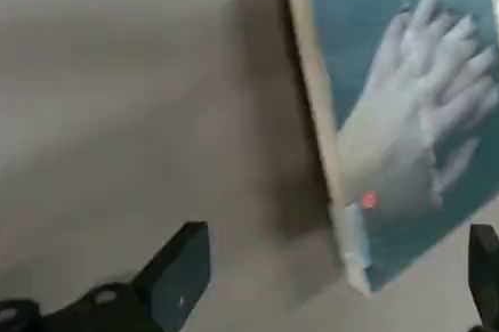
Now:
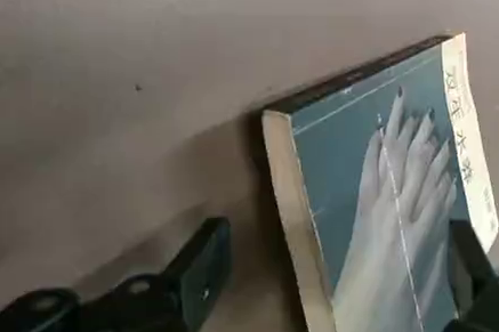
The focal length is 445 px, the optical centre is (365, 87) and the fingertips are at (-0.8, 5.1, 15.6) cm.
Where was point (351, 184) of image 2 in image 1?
[366, 48]
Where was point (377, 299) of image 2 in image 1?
[388, 154]
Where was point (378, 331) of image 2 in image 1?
[387, 180]
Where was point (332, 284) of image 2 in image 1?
[339, 121]
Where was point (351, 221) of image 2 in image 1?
[363, 78]
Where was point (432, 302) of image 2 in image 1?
[455, 184]
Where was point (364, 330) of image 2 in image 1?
[371, 172]
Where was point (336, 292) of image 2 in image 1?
[342, 129]
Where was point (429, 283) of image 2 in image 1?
[453, 168]
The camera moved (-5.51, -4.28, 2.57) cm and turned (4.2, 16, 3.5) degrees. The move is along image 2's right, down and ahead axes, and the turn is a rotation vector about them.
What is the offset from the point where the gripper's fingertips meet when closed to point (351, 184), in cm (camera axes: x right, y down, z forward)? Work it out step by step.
In image 1: (366, 48)
Lens distortion: small
With the camera's turn undone = (366, 48) rotated by (-4.2, -16, -3.5) degrees = (237, 84)
Disparity in x = 237 − 351 = -114 px
Pixels from centre = 237 − 365 = -128 px
Depth = (focal length × move right − pixels from centre × move ahead) / disparity = (445 × (-5.51) − (-128) × 2.57) / (-114) = (-2451.95 − (-328.96)) / (-114) = -2122.99 / (-114) = 18.6 cm
Right of the camera = (x − centre x) × depth / focal length = (351 − 365) × 18.6 / 445 = -0.6 cm
Down from the camera = (y − centre y) × depth / focal length = (184 − 87) × 18.6 / 445 = 4.1 cm
Offset = (right, down, depth) − fingertips = (-0.6, 4.1, 18.6) − (-0.8, 5.1, 15.6) = (0.2, -1.0, 3.0) cm
Would the fingertips close on that exact spot? no
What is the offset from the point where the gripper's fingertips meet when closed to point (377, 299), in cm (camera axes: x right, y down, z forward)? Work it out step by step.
In image 1: (388, 154)
Lens distortion: small
With the camera's turn undone = (388, 154) rotated by (-4.2, -16, -3.5) degrees = (267, 192)
Disparity in x = 267 − 377 = -110 px
Pixels from centre = 267 − 365 = -98 px
Depth = (focal length × move right − pixels from centre × move ahead) / disparity = (445 × (-5.51) − (-98) × 2.57) / (-110) = (-2451.95 − (-251.86)) / (-110) = -2200.09 / (-110) = 20.0 cm
Right of the camera = (x − centre x) × depth / focal length = (377 − 365) × 20.0 / 445 = 0.5 cm
Down from the camera = (y − centre y) × depth / focal length = (299 − 87) × 20.0 / 445 = 9.5 cm
Offset = (right, down, depth) − fingertips = (0.5, 9.5, 20.0) − (-0.8, 5.1, 15.6) = (1.3, 4.4, 4.4) cm
Would the fingertips close on that exact spot? no
